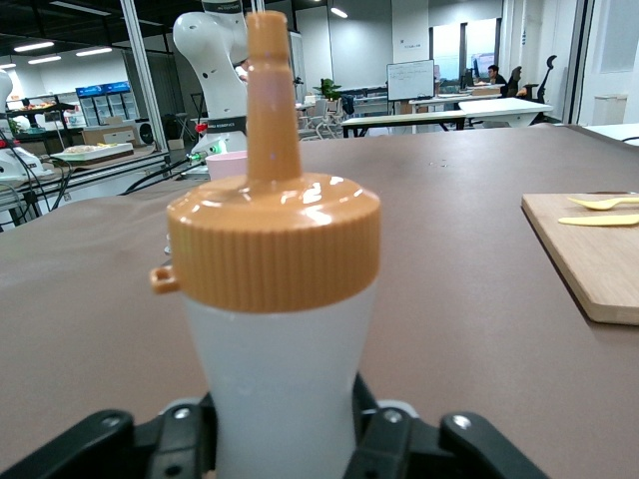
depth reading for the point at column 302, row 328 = 7.9 centimetres
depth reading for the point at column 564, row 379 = 24.5 centimetres
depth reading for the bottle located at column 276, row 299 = 7.5 centimetres
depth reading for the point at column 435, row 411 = 23.1 centimetres
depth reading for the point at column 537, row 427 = 21.4 centimetres
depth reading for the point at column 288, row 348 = 8.1 centimetres
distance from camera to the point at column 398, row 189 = 73.6 centimetres
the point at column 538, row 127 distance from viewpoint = 143.0 centimetres
